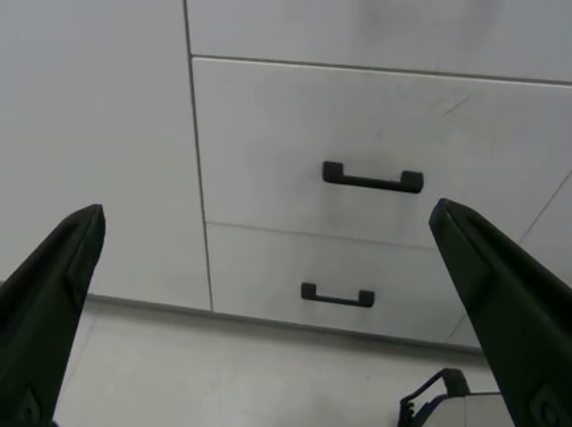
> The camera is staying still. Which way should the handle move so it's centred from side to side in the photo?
Left
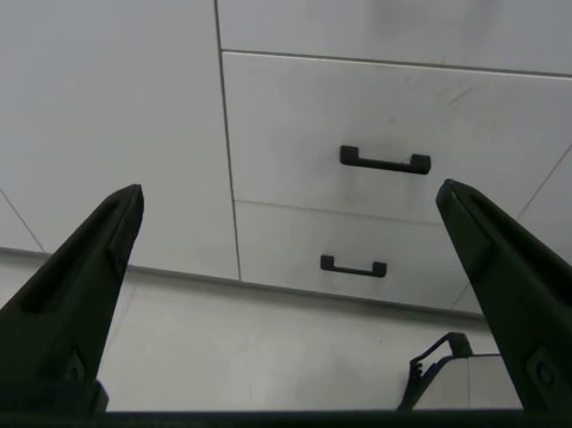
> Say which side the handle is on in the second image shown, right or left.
Right
